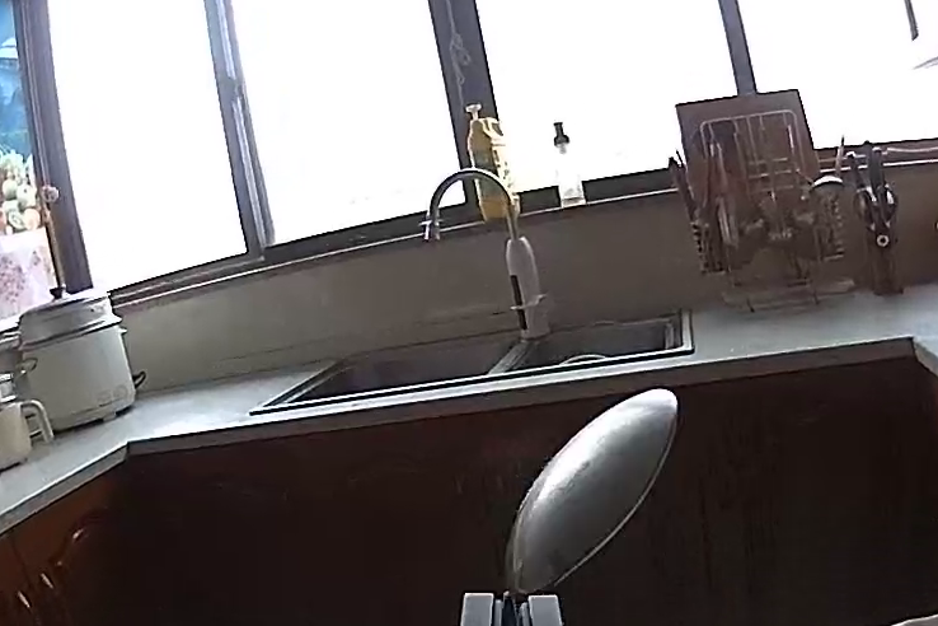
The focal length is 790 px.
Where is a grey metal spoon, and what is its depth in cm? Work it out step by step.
Location: (592, 489)
Edge pixels: (553, 457), (626, 525)
Size in pixels = √((626 − 553)² + (525 − 457)²) = 100 px
Actual size ≈ 1.9 cm
Depth = focal length × actual size ÷ size in pixels = 790 × 1.9 ÷ 100 = 15.0 cm
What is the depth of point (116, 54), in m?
2.013
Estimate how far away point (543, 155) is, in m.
1.807
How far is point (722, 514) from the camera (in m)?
1.211
